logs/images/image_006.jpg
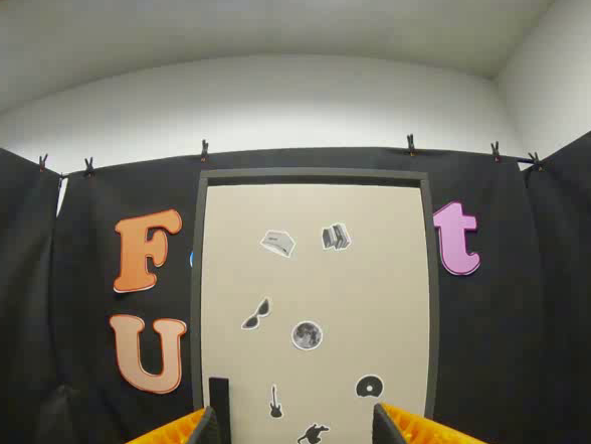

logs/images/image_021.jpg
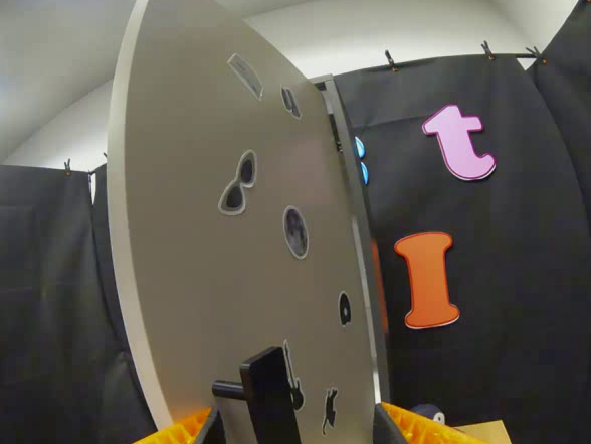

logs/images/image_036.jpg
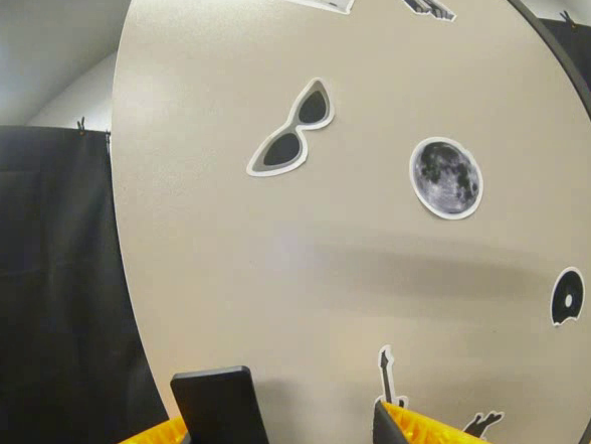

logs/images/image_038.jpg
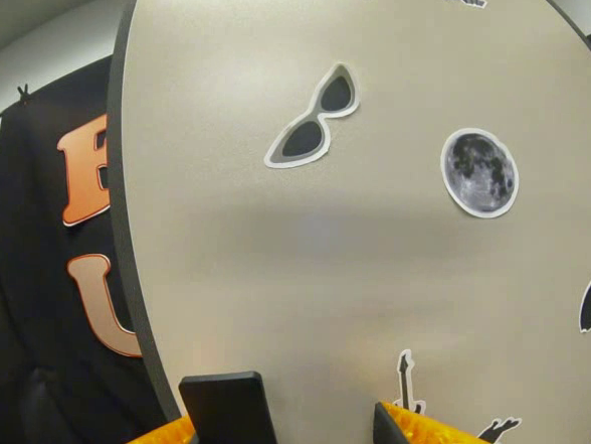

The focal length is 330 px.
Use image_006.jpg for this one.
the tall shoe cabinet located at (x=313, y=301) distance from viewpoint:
45.8 cm
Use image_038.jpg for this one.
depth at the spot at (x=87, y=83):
66.9 cm
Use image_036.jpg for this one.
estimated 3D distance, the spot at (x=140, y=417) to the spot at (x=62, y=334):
41.7 cm
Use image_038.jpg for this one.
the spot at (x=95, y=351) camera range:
58.2 cm
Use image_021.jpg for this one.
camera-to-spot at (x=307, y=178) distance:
33.4 cm
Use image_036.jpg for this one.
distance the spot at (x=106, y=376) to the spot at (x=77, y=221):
60.1 cm
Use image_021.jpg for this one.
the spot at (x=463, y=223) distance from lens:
84.0 cm
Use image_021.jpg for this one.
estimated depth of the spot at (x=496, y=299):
76.8 cm
